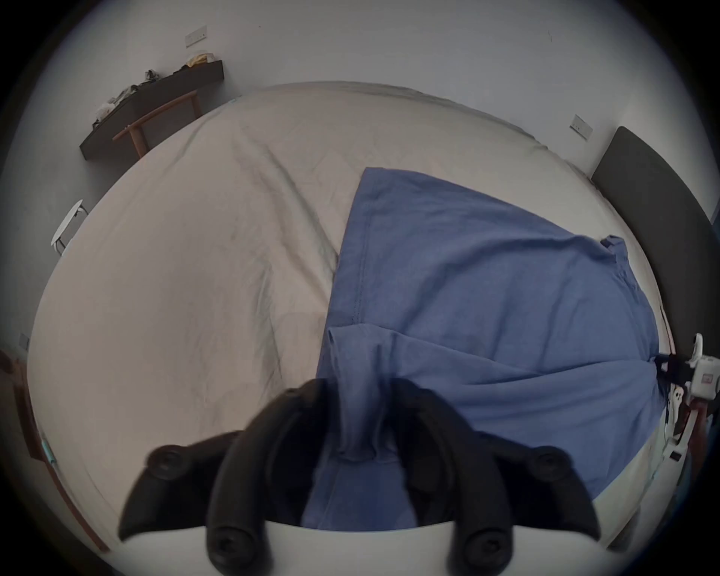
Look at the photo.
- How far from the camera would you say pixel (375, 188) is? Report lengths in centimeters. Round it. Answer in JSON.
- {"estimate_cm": 23}
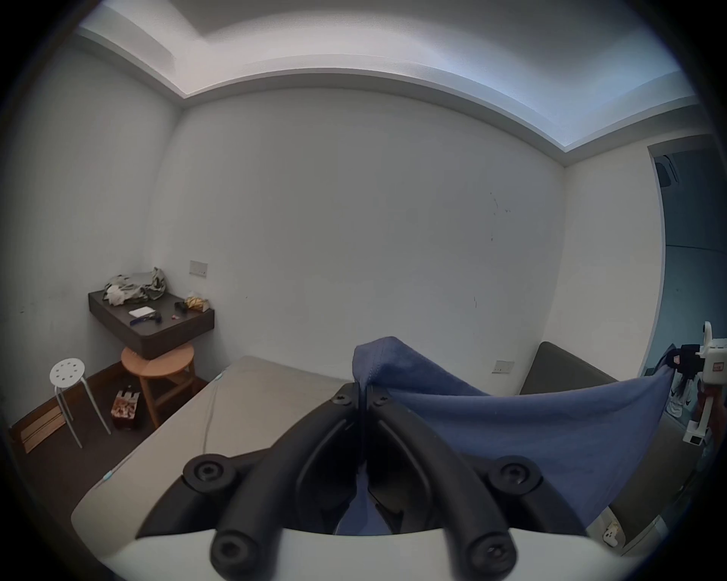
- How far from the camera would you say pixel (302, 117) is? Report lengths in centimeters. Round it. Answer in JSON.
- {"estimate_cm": 104}
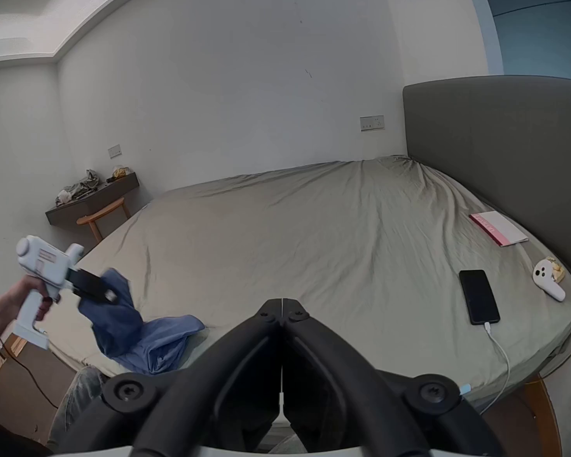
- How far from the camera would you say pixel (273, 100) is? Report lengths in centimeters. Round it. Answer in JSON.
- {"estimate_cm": 132}
